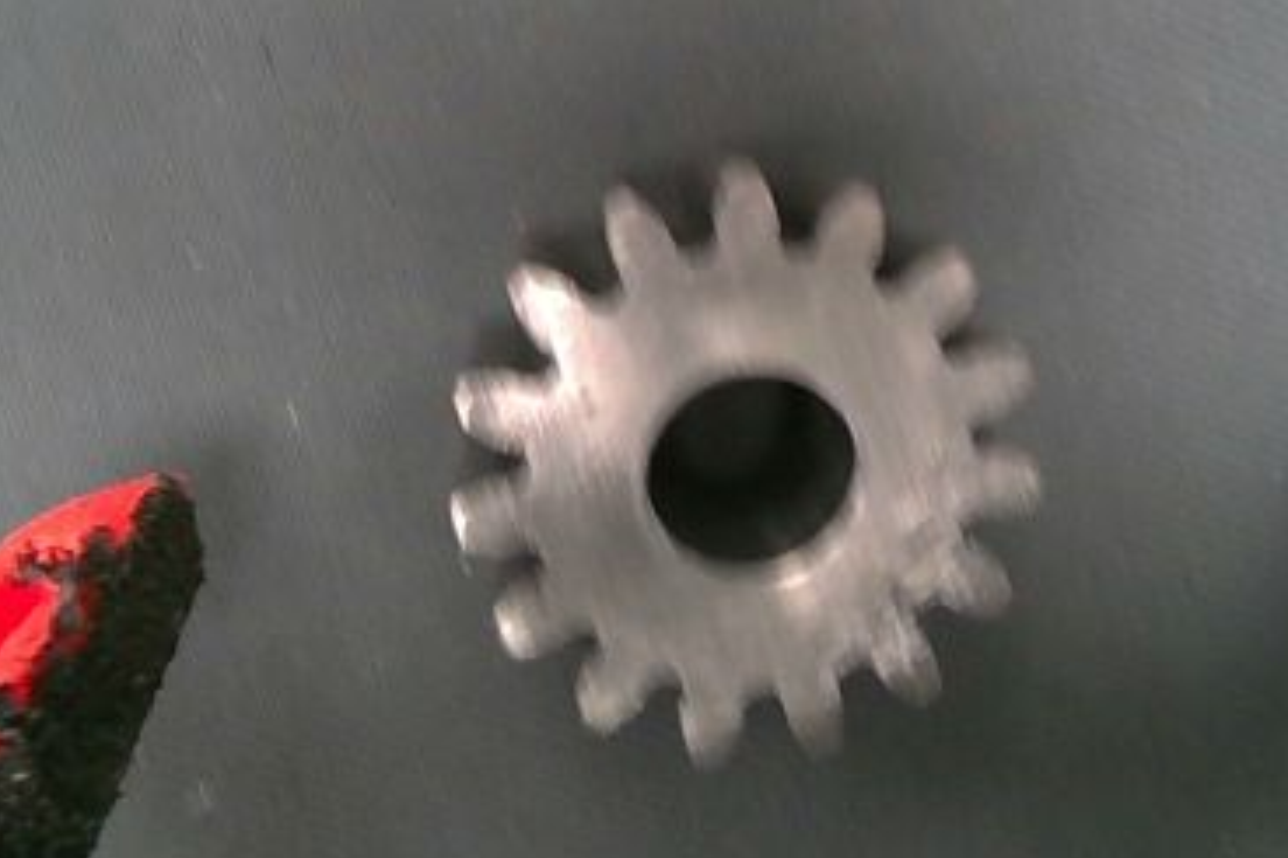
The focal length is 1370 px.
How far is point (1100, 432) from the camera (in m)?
0.124
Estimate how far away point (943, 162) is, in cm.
11.9
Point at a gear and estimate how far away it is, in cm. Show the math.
Pixel: (799, 600)
Edges: (717, 192), (763, 694)
Size in the image = √((763 − 717)² + (694 − 192)²) = 504 px
Actual size ≈ 3.9 cm
Depth = focal length × actual size ÷ size in the image = 1370 × 3.9 ÷ 504 = 10.6 cm
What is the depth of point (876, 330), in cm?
10.6
